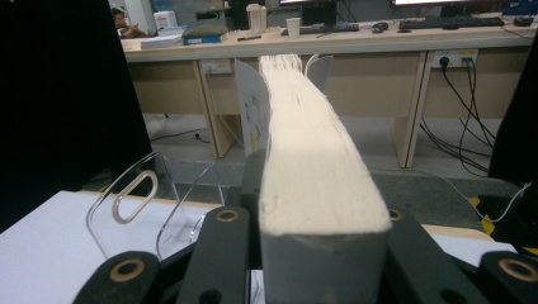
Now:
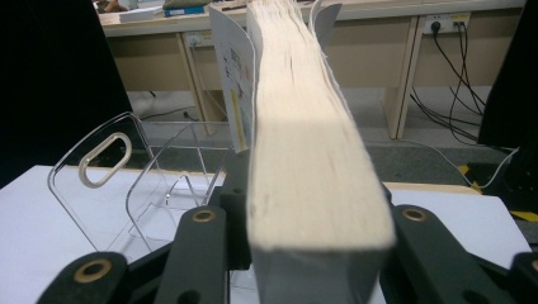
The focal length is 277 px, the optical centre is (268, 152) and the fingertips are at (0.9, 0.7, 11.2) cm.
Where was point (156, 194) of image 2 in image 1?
[177, 226]
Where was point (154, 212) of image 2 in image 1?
[174, 243]
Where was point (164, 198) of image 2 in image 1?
[184, 230]
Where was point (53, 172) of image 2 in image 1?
[92, 211]
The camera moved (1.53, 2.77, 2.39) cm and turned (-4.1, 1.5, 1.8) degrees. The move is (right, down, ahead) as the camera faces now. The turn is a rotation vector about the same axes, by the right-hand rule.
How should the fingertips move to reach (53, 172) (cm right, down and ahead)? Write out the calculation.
Match in image 1: (92, 211)
Lens distortion: small
Without the rotation = (92, 211) rotated by (4.1, -1.5, -1.8) degrees = (86, 197)
Shift in x = 86 - 53 = 33 px
Pixels from centre = 86 - 268 = -182 px
Depth = (focal length * move right - pixels from centre * move ahead) / shift = (277 * 1.53 - (-182) * 2.39) / 33 = (423.81 - (-434.98)) / 33 = 858.79 / 33 = 26.0 cm
Right of the camera: about -20.4 cm
Down from the camera: about 1.9 cm
Offset = (right, down, depth) - fingertips = (-20.4, 1.9, 26.0) - (0.9, 0.7, 11.2) = (-21.3, 1.2, 14.8) cm
Between the fingers? no
